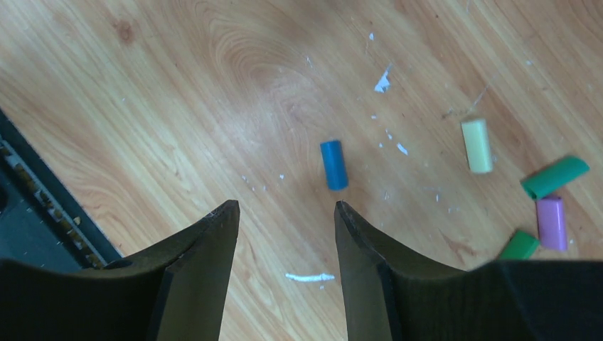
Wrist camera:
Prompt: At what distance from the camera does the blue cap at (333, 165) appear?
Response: 7.5 inches.

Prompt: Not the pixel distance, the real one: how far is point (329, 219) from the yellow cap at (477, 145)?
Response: 3.9 inches.

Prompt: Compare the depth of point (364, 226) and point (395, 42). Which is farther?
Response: Point (395, 42).

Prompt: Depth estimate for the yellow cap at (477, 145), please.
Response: 6.9 inches.

